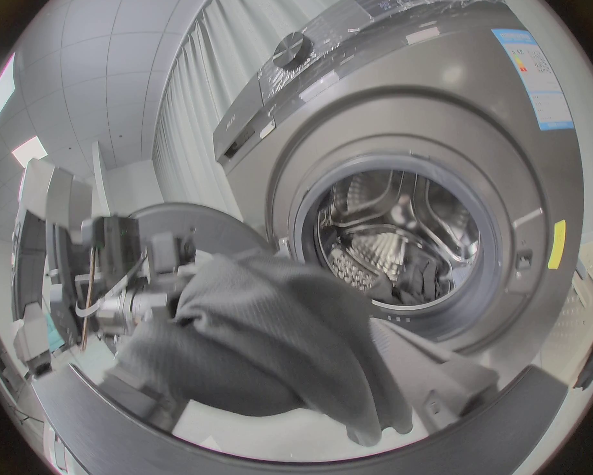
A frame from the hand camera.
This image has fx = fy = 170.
The distance from the camera to the spot at column 207, row 93 comes out to 1025 mm.
Seen from the camera, the spot at column 179, row 243 lies at a depth of 118 mm.
Of the spot at column 447, row 230 and the spot at column 322, row 115, the camera is closer to the spot at column 322, row 115.
Of the spot at column 442, row 305 and the spot at column 162, row 164, the camera is farther from the spot at column 162, row 164.
As far as I can tell, the spot at column 286, row 246 is 339 mm from the camera.
The real-world distance between the spot at column 286, row 246 and the spot at column 207, row 93 is approximately 1575 mm.
The spot at column 447, row 230 lies at a distance from the spot at column 162, row 164 of about 3811 mm.
